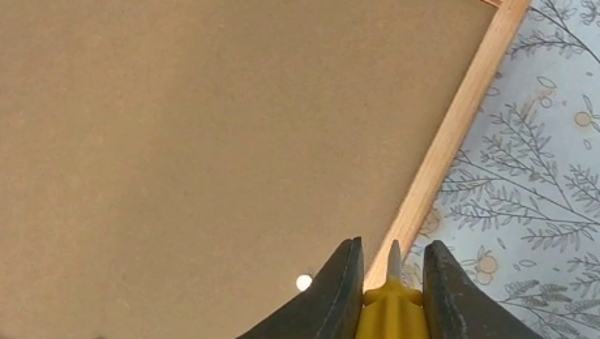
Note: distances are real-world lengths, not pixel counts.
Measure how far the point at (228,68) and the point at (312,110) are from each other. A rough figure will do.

Approx. 0.05 m

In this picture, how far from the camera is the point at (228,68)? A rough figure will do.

Approx. 0.34 m

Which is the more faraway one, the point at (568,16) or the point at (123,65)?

The point at (123,65)

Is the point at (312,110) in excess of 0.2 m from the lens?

Yes

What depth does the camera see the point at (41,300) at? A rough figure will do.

Approx. 0.36 m

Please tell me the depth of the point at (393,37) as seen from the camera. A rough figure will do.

Approx. 0.32 m

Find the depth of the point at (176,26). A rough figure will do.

Approx. 0.35 m

